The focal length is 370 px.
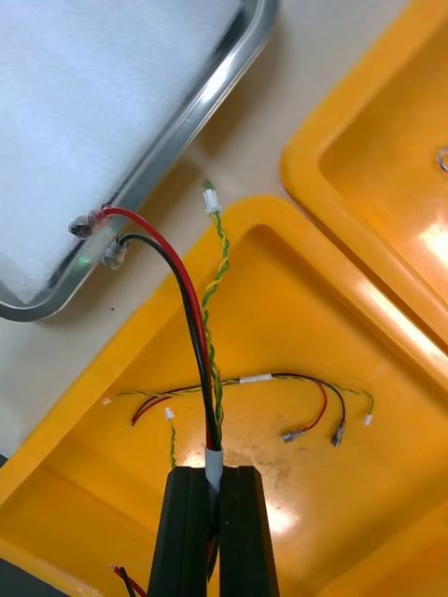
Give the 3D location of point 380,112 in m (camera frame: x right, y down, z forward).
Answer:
(0.100, -0.113, 0.223)

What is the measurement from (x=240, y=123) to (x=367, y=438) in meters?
0.258

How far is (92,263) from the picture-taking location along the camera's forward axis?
0.222 meters

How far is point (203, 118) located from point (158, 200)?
0.065 m

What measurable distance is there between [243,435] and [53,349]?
0.534ft

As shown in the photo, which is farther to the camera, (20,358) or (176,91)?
(20,358)

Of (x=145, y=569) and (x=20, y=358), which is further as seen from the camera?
(x=145, y=569)

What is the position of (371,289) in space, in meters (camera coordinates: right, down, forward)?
(0.082, -0.004, 0.193)

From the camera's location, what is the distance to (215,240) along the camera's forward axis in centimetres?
18.2

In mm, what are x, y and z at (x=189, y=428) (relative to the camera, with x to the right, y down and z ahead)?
(-21, 105, 295)

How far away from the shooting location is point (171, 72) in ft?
0.691

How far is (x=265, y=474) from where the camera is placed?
0.310 m

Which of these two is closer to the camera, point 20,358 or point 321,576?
point 20,358

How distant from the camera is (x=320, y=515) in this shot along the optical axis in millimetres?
325

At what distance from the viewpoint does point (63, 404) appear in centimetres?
21.5

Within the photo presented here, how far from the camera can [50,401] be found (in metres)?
0.293

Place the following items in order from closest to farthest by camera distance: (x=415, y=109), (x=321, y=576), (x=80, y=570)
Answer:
(x=415, y=109)
(x=80, y=570)
(x=321, y=576)

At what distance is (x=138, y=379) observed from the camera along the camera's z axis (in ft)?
0.922

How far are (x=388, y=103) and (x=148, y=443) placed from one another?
0.297m

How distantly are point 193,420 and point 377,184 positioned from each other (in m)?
0.217

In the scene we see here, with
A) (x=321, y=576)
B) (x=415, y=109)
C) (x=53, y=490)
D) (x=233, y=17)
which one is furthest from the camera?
(x=321, y=576)

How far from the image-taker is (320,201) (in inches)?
6.98

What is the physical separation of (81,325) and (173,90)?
170 mm
